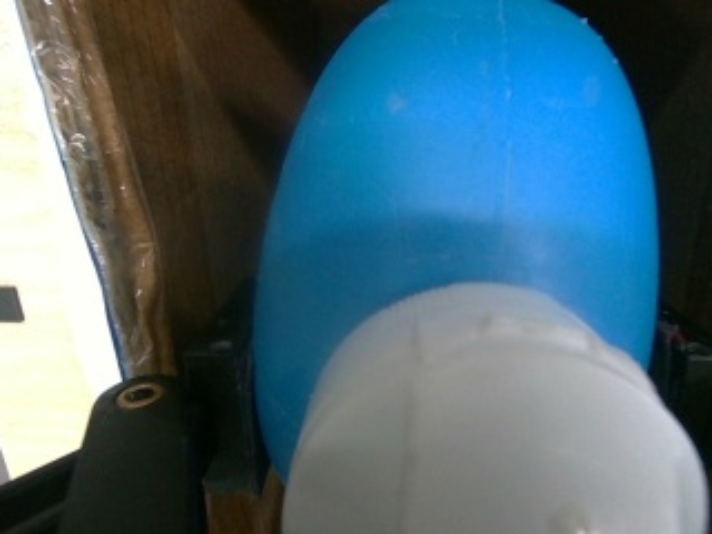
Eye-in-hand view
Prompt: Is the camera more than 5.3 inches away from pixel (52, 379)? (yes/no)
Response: Yes.

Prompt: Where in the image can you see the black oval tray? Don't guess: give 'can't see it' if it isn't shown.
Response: can't see it

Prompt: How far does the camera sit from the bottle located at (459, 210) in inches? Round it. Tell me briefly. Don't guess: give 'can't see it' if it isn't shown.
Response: The camera sees the bottle located at (459, 210) at a depth of 3 inches.

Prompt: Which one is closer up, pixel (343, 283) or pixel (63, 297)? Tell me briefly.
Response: Out of pixel (343, 283) and pixel (63, 297), closest to the camera is pixel (343, 283).

